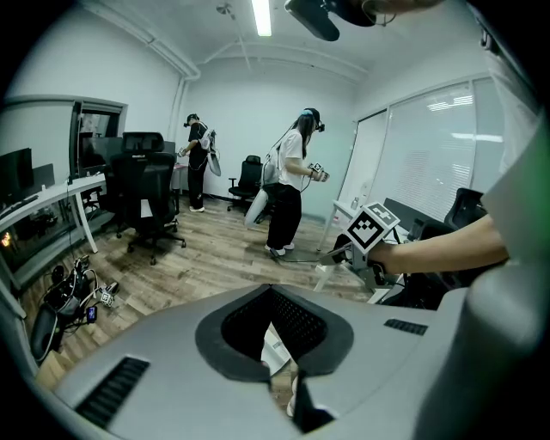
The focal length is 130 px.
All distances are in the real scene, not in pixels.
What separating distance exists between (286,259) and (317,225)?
1552 millimetres

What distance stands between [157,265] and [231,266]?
75.5cm

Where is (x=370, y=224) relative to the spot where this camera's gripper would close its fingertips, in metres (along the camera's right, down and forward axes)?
(0.175, -0.046, 0.100)

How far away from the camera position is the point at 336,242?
184.2cm

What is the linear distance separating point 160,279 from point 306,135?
187.2 centimetres

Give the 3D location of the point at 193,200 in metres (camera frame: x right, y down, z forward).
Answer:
(-1.422, -0.363, 2.103)

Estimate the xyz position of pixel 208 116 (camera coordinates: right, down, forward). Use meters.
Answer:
(-1.430, -2.313, 2.231)

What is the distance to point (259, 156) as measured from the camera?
2601mm

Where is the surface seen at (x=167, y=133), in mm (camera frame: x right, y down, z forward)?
(-2229, -1840, 1962)

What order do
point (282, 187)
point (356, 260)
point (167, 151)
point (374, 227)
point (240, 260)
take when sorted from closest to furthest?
point (374, 227) → point (356, 260) → point (282, 187) → point (240, 260) → point (167, 151)

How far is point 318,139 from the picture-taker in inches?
92.83

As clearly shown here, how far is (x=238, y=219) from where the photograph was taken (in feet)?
7.496

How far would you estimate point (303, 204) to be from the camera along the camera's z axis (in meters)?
2.903

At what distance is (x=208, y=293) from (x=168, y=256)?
0.651m

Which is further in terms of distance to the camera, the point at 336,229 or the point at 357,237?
the point at 336,229

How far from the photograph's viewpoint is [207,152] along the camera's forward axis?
1826 millimetres

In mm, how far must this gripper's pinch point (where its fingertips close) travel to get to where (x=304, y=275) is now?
1410

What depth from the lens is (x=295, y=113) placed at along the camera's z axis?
2.208 metres

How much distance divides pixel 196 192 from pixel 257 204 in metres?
1.462

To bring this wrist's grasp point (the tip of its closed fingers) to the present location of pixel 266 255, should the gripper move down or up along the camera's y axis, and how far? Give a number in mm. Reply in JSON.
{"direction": "down", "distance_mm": 372}

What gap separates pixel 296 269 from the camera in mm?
1427

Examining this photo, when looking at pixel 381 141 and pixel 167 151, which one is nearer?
pixel 381 141

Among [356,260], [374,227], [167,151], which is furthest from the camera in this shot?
[167,151]

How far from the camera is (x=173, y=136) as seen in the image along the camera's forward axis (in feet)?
6.985

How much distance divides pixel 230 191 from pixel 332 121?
2.541m

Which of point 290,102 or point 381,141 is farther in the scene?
point 290,102

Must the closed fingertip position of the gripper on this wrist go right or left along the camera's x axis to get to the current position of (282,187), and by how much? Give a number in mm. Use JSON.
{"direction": "right", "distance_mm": 77}
